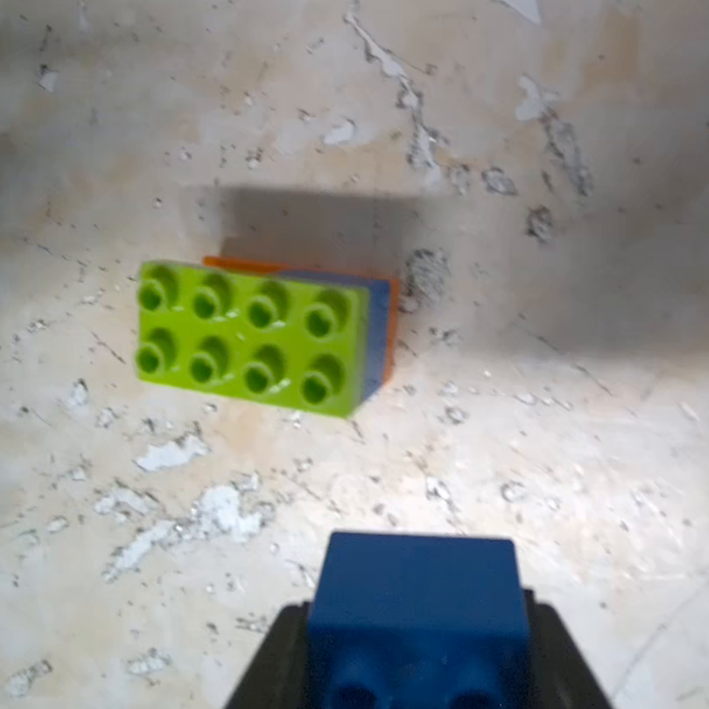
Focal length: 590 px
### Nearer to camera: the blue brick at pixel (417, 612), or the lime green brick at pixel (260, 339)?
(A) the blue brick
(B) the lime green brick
A

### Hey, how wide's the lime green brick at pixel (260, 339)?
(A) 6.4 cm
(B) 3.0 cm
B

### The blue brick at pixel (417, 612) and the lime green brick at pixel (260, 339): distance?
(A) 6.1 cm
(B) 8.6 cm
B

